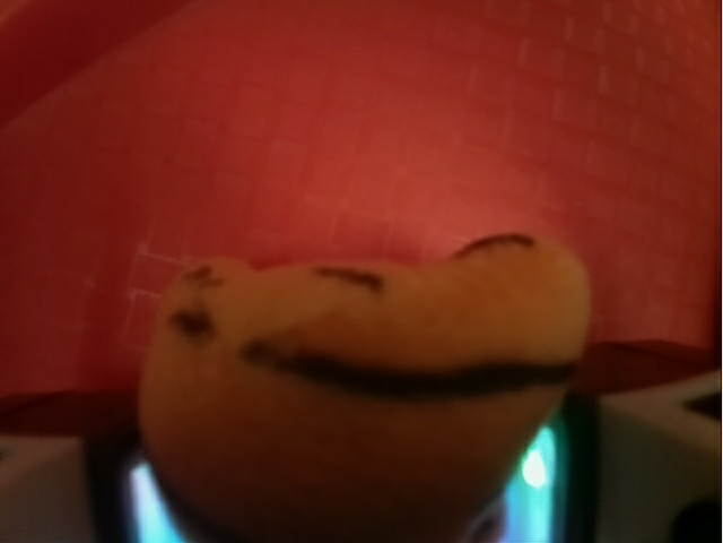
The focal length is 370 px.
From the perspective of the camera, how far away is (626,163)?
0.215 feet

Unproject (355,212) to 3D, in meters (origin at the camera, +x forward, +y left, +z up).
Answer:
(0.065, -0.002, 0.011)

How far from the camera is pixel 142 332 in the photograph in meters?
0.064

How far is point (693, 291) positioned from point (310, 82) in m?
0.082

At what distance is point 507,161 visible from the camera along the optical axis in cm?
6.5

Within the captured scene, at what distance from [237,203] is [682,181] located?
0.084 metres

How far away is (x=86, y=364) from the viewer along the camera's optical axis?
63mm

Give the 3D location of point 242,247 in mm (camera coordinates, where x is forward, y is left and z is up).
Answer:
(64, 17, 5)

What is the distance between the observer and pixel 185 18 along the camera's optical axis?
6.5 centimetres

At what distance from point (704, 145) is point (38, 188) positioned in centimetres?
12.8

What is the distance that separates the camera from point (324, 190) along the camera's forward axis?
6.5cm

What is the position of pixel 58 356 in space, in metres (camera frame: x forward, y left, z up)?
(0.063, 0.051, -0.014)

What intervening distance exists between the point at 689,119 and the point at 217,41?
0.093 meters

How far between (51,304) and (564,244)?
9.2 centimetres

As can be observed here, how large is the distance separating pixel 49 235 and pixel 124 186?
1.7 cm

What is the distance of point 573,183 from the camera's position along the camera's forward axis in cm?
6.5

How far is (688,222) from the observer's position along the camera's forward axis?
66 millimetres

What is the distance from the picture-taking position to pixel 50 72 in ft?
0.202
